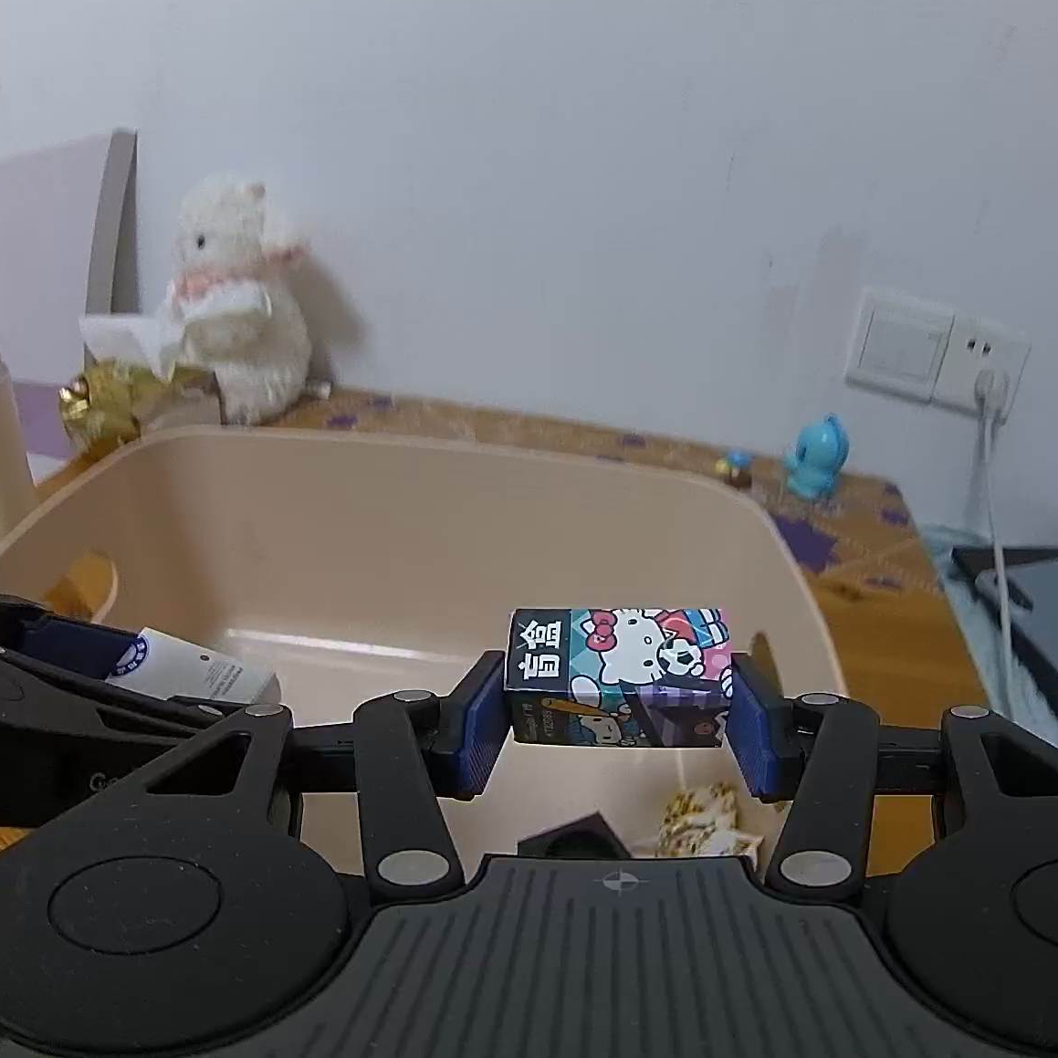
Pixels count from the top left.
Prompt: If you ran np.fliplr on the photo, which side would the big beige bin at (361, 565) appear on, right or left?
A: left B: right
Response: B

Prompt: Which way, right or left, should the big beige bin at (361, 565) be pushed, as seen from the camera, to bring it to the middle of the picture?
A: left B: right
Response: B

